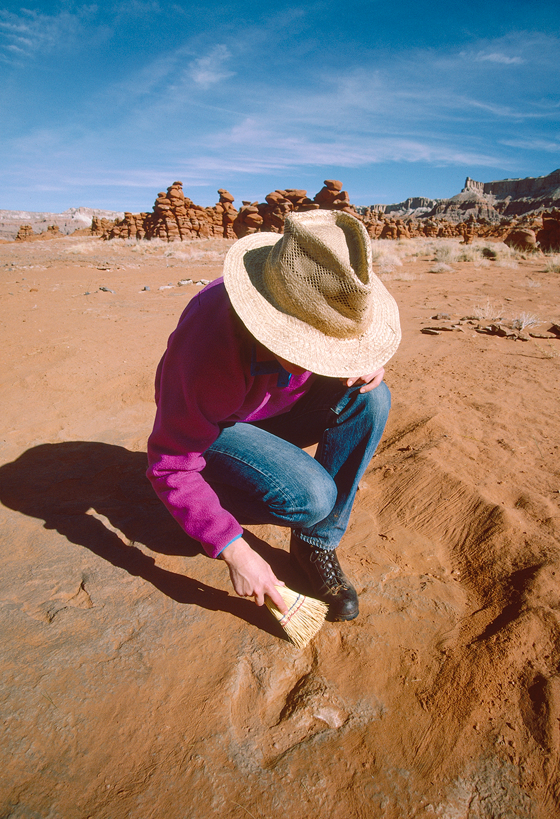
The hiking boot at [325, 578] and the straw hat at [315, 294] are 66.8cm apart.
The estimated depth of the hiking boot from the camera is 122.6cm.
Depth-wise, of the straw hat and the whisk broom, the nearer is the straw hat.
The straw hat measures 33.9cm across.
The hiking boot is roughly 8.6cm across.
